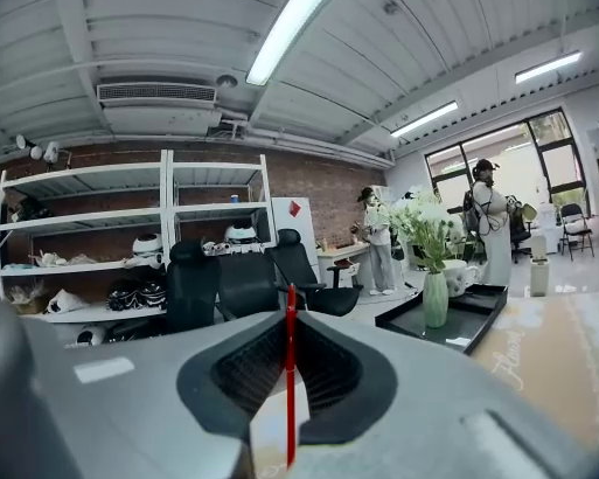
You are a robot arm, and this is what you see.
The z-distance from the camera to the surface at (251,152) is 2.4m.
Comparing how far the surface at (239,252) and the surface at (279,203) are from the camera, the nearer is the surface at (239,252).
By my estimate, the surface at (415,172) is 3.6m from the camera.
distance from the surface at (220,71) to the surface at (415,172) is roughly 4.3m
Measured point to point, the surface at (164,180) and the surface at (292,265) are 1.4m apart.
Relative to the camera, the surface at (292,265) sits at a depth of 1.7m.
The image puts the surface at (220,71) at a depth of 1.2m.
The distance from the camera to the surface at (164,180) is 1.2m.
